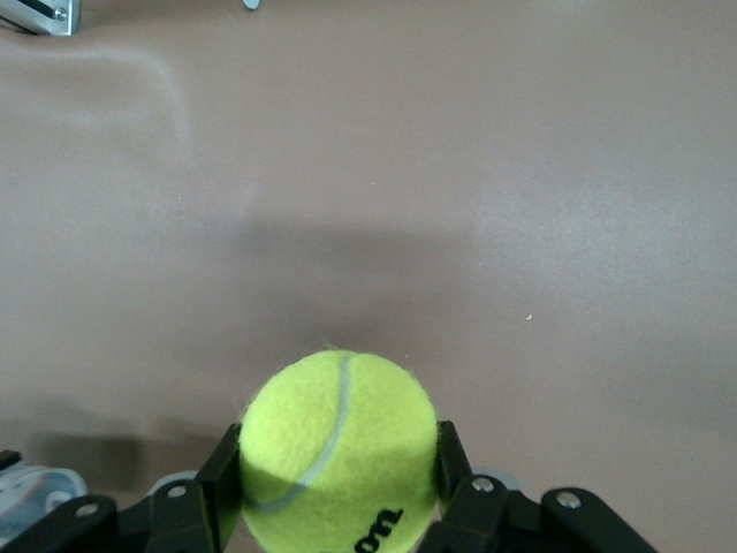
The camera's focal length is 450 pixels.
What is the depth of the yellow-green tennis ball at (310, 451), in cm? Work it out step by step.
True size ~ 6.0 cm
Endpoints: (240, 451), (434, 451)
Size in the image = 434 - 240 = 194 px
Distance = focal length * true size / size in the image = 450 * 6.0 / 194 = 13.9 cm
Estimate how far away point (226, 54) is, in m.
0.409
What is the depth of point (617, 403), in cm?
35.4
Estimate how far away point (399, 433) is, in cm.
13.1
